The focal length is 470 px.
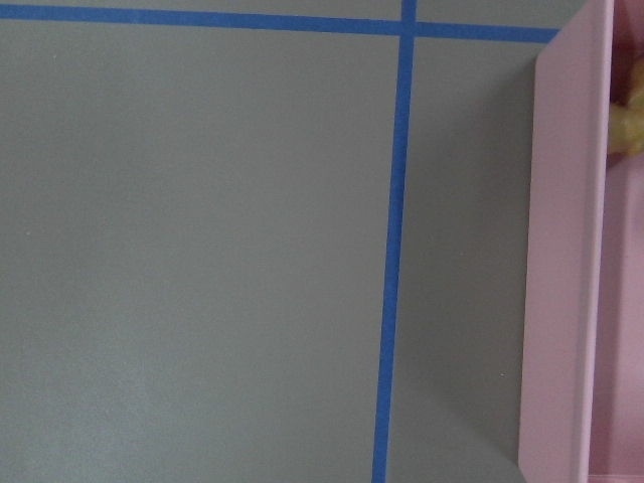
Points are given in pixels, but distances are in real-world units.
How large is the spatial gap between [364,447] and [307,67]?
0.899ft

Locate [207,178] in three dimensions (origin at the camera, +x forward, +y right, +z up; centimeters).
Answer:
(33.1, -8.1, 4.6)

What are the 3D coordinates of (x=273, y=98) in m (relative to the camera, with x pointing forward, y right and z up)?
(0.325, -0.034, 0.102)

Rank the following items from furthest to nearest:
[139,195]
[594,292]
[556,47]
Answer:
[139,195]
[556,47]
[594,292]

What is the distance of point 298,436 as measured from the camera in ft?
1.124

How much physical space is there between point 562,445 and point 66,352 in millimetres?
332

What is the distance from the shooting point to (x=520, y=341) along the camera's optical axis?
0.334 m

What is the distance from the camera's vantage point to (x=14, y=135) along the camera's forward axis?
33.1 centimetres

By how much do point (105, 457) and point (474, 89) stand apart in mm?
376

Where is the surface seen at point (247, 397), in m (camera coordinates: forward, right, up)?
(0.341, -0.055, -0.112)

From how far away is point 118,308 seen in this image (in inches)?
13.34

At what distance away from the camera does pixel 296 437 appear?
1.124 ft

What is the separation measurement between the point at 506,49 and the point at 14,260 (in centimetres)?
37.8

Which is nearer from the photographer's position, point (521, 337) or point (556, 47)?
point (556, 47)

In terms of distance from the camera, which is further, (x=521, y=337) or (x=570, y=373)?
(x=521, y=337)

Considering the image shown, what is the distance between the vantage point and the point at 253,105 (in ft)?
1.070

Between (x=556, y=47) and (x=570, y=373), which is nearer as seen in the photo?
(x=570, y=373)

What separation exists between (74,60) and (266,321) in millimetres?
227

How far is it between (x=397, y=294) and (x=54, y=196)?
0.835 ft

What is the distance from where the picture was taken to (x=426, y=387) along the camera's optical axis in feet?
1.108

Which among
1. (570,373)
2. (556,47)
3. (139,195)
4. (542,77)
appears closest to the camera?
(570,373)

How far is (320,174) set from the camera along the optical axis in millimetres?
329

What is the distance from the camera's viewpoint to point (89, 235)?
0.335 meters
